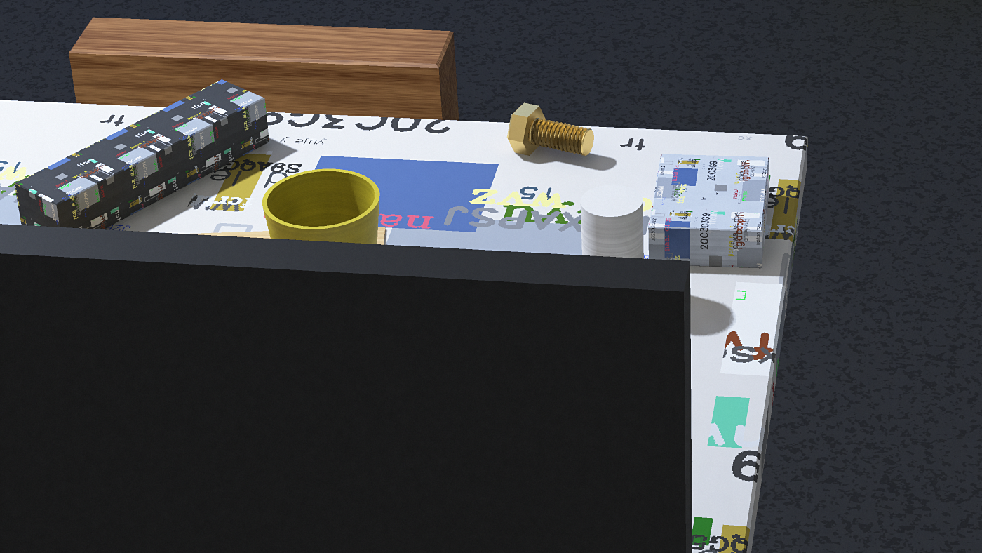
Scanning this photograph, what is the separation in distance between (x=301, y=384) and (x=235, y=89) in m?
0.909

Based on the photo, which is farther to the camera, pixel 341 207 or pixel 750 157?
pixel 750 157

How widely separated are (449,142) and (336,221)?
223mm

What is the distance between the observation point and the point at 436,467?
3.075 ft

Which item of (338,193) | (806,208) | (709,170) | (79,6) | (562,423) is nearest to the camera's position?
(562,423)

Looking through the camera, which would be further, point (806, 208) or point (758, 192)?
point (806, 208)

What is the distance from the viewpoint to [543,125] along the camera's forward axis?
1.778 m

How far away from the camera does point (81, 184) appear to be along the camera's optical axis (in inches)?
67.28

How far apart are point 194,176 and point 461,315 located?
2.964 feet

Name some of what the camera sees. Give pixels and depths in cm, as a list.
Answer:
- box (145, 160): 173.5 cm

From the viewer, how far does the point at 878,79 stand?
11.857 ft

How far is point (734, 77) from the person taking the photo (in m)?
3.640

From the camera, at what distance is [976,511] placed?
2771 millimetres

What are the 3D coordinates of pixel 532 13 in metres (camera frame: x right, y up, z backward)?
(0.062, 0.400, -3.844)

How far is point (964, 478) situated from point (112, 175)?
138.6 centimetres

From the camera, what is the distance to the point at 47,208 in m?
1.698

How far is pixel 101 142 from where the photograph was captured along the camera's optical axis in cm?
175.7

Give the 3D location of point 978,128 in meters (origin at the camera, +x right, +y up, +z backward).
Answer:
(0.672, 0.205, -3.483)
